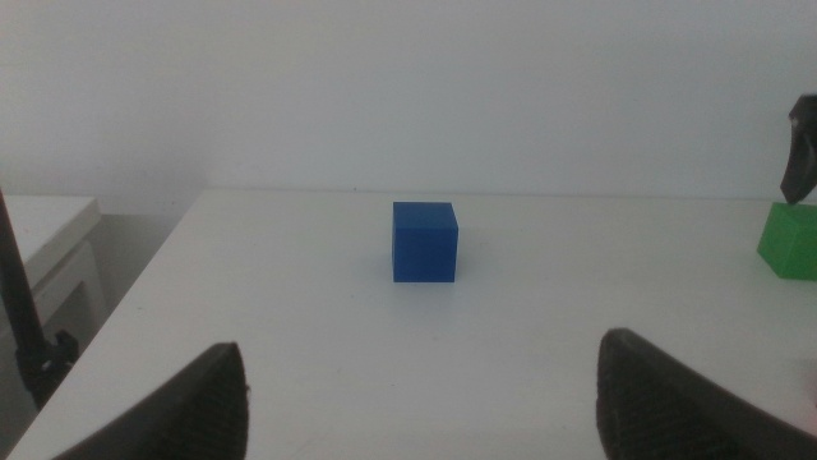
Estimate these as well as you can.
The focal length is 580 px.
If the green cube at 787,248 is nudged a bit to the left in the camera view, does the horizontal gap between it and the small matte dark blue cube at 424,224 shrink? Yes.
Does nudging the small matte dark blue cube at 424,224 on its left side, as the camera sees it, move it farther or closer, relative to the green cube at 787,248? Closer.
